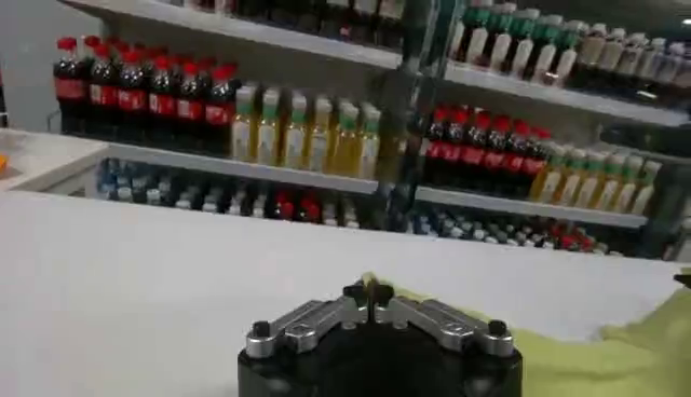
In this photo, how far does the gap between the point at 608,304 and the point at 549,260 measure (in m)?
0.114

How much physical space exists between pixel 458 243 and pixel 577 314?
0.617 feet

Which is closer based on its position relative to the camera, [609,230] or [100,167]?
[100,167]

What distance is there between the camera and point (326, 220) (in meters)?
1.104

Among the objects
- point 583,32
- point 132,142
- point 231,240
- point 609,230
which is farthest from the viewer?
point 609,230

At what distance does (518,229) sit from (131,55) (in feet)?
4.472

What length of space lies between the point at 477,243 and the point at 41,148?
0.782 meters

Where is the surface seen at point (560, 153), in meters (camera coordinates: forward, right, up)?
(1.133, 0.686, 0.158)

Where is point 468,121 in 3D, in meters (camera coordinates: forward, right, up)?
(1.095, 0.374, 0.252)

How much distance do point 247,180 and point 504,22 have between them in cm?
93.5

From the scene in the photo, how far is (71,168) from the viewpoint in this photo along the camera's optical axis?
601 millimetres

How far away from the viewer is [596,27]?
1062 mm

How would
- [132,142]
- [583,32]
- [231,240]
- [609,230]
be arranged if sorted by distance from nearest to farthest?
[231,240] → [132,142] → [583,32] → [609,230]

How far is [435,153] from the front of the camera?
3.536 ft

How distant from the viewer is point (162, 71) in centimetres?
91.6

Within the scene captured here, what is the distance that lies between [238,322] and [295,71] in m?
1.067

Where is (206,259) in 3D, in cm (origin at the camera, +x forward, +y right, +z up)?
(39.8, -15.6, -6.3)

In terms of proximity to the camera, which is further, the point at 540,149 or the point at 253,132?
the point at 540,149

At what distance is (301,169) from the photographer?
103.5cm

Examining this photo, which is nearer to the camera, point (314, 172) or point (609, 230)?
point (314, 172)

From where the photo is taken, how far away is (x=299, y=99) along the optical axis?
100.2cm

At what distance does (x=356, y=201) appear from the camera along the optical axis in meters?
1.252

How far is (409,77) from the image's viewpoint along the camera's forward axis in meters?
0.931
